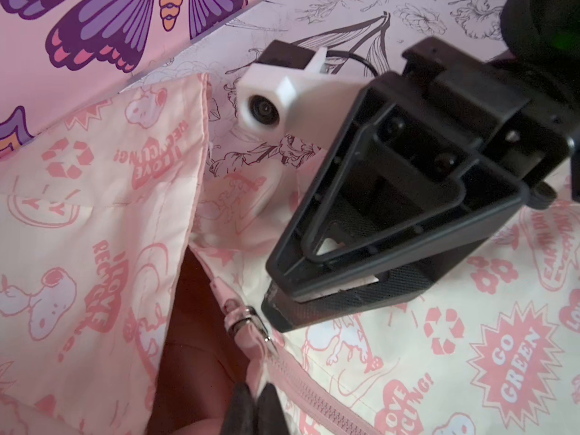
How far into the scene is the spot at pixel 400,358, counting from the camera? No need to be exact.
200mm
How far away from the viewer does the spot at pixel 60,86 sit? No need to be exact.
255mm
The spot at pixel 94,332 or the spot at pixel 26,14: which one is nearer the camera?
The spot at pixel 94,332
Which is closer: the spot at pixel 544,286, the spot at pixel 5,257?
The spot at pixel 5,257
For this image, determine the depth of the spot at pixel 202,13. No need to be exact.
344mm
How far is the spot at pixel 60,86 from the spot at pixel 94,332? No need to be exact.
218mm
